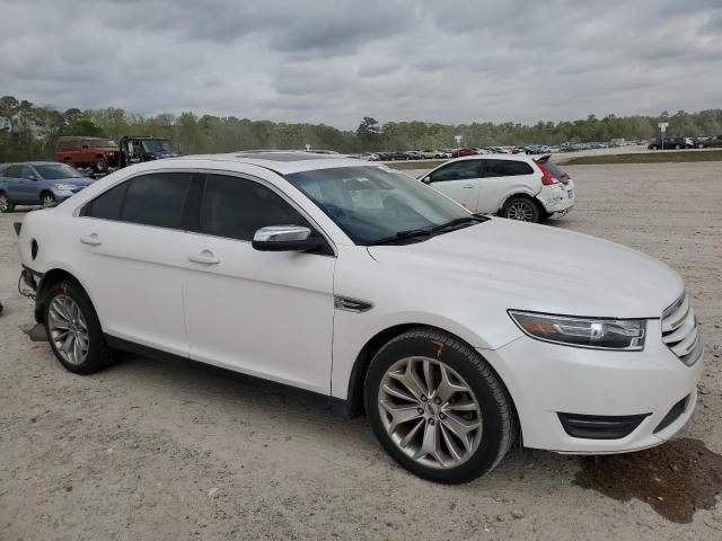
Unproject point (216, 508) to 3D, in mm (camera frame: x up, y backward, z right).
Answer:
(-1154, -2916, -701)

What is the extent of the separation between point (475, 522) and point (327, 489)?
754 millimetres

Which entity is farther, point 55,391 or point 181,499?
point 55,391

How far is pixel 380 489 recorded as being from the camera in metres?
3.04

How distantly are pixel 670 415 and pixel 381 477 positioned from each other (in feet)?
4.71

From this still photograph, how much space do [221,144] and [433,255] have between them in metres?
75.4

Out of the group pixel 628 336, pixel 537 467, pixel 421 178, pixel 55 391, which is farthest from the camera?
pixel 421 178

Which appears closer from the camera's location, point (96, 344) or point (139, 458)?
point (139, 458)

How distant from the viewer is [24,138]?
6588 centimetres

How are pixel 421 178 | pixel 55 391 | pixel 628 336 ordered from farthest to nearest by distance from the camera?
pixel 421 178
pixel 55 391
pixel 628 336

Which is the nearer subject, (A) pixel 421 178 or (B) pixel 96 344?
(B) pixel 96 344

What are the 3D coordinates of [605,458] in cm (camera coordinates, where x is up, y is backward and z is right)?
(-102, -327, 132)

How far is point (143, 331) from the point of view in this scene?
13.4 ft

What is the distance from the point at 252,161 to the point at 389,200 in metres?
0.92

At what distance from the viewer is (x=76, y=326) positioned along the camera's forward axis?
15.0ft

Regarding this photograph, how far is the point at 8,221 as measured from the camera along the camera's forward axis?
649 inches

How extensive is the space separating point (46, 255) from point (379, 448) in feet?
9.69

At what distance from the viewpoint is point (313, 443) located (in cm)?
353

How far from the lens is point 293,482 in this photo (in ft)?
10.2

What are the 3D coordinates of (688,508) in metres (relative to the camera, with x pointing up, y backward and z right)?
(-1.11, -2.80, 1.52)

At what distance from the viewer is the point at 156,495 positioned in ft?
9.95

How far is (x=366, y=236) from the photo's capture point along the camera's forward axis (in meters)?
3.34

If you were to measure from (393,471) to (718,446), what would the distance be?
1805 millimetres
